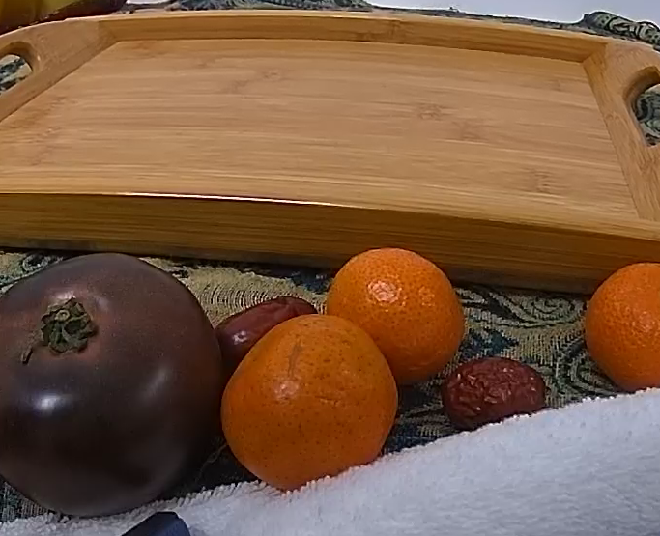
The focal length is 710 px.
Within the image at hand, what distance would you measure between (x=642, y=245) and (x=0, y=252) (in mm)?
221

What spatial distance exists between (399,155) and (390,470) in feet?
0.54

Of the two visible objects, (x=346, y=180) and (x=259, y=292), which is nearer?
(x=259, y=292)

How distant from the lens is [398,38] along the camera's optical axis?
429 mm

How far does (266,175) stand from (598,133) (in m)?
0.15

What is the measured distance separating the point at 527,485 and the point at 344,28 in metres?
0.35

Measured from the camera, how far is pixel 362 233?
0.22 m

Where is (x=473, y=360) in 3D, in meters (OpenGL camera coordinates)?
(0.037, -0.024, -0.183)

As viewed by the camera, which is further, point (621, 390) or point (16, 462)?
point (621, 390)

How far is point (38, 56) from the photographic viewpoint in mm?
395

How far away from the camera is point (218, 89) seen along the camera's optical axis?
0.36 meters

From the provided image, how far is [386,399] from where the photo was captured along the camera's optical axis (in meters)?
0.16

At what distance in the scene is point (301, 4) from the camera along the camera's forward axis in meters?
0.65

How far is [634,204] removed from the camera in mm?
253

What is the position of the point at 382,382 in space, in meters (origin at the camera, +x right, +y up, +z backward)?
(0.011, -0.025, -0.159)

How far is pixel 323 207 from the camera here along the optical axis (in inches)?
8.50

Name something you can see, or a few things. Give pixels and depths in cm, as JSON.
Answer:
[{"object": "dark purple tomato", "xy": [94, 383], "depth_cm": 14.9}, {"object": "empty bamboo tray", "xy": [290, 121], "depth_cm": 31.8}]

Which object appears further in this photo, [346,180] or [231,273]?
[346,180]
